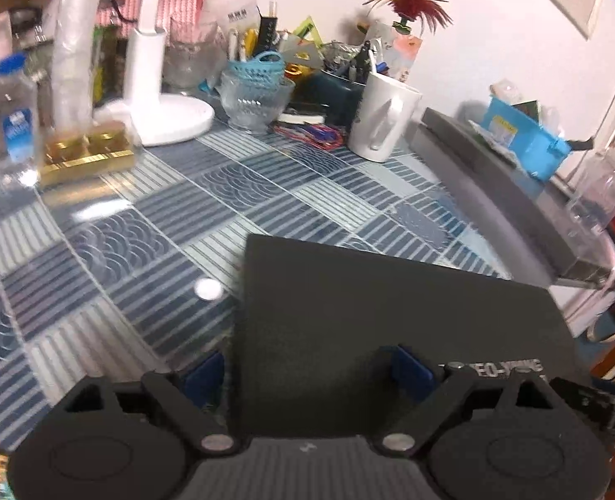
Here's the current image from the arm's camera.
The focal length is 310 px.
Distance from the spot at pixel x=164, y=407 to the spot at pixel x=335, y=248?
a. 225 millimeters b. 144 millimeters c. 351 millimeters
b.

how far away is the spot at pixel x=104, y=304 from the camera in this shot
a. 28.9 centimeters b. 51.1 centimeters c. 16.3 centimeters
c.

